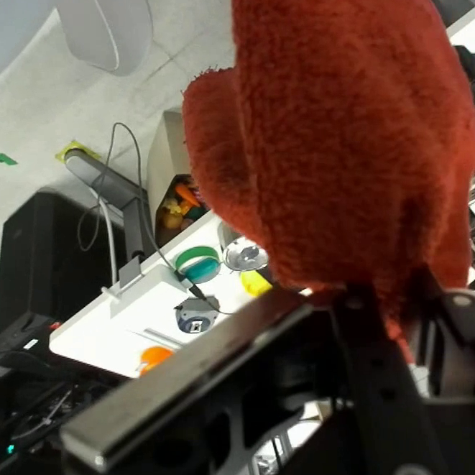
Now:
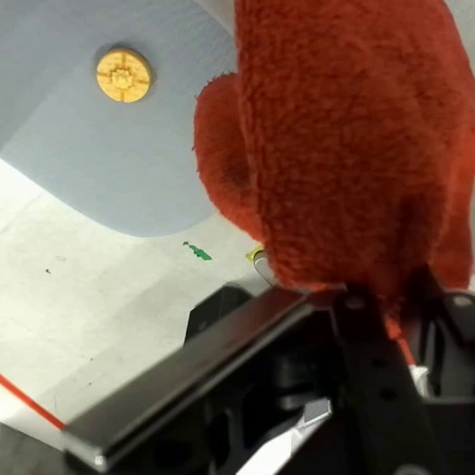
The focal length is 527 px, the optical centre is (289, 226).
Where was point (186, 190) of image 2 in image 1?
out of view
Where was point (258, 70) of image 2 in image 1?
moved
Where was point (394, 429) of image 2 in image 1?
on the gripper
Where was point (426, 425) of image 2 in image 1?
on the gripper
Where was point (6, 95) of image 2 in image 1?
out of view
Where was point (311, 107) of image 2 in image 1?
moved
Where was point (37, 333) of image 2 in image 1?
out of view
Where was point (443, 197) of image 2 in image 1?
moved
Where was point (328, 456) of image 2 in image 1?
on the gripper
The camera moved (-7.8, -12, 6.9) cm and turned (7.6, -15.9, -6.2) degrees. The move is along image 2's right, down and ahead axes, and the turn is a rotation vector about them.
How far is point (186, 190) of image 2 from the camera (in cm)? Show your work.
In image 1: out of view, so can't triangulate
Estimated depth ≈ 85.3 cm
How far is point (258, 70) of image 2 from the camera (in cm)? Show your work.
In image 1: it moved, so can't triangulate
Estimated depth ≈ 14.1 cm
